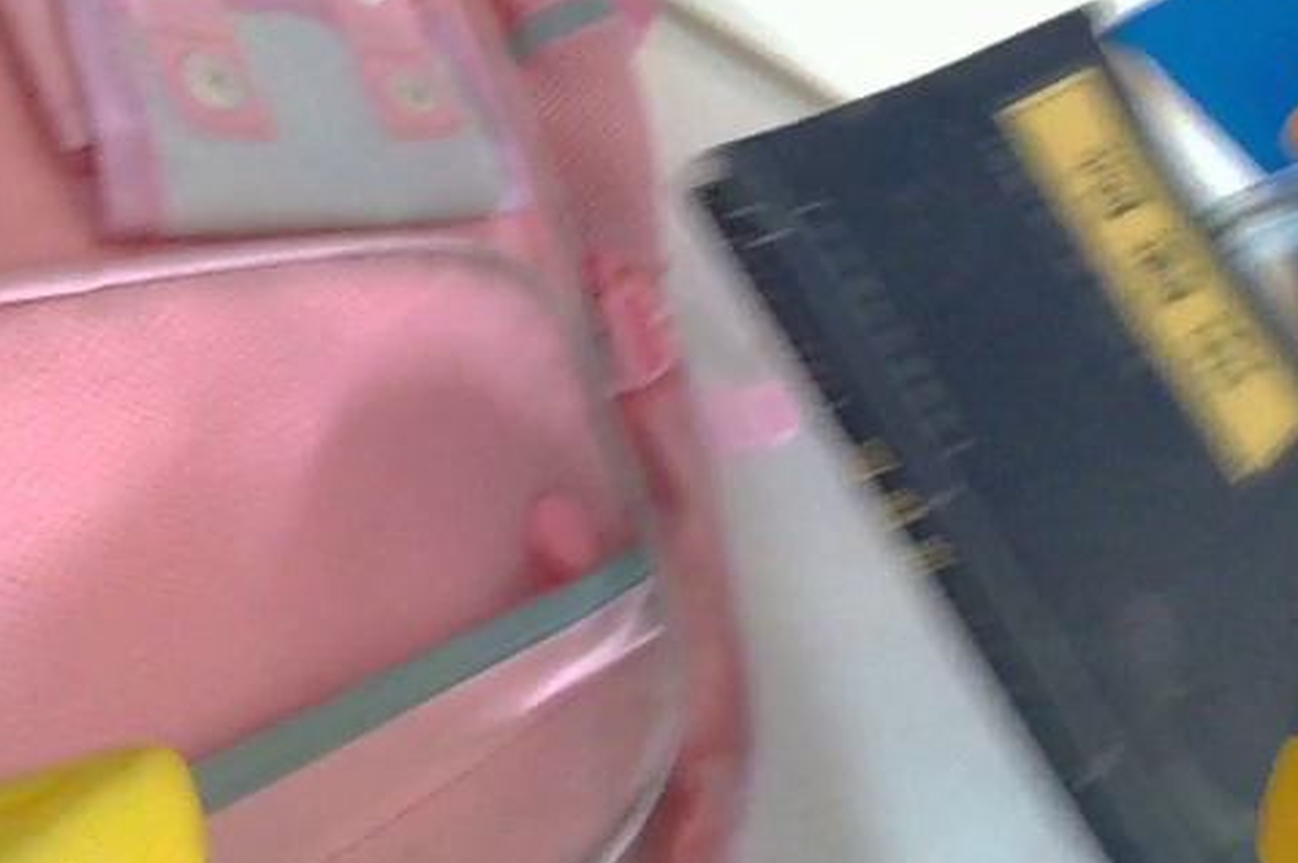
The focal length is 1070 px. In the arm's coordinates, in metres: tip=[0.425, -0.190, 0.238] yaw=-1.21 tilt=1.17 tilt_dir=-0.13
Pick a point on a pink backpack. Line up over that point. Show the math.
Pink backpack: pixel (272, 435)
Going straight down, the gripper lands at: (142, 859)
Error right in the picture ≈ 0.008 m
Error up in the picture ≈ 0.080 m
Picture right, in the arm's axes = (cos(yaw), sin(yaw)) = (cos(-1.21), sin(-1.21)) = (0.353, -0.936)
Picture up, in the arm's axes = (-sin(yaw), cos(yaw)) = (0.936, 0.353)
Move = error right * picture right + error up * picture up = 0.008 * (0.353, -0.936) + 0.080 * (0.936, 0.353) = (0.078, 0.021) m
Target = tip + move = (0.425, -0.190) + (0.078, 0.021) = (0.503, -0.169) m
Length of the move = sqrt(0.078^2 + 0.021^2) = 0.081 m
Lined up already (within 0.02 m)? 0.081 >= 0.02, so no
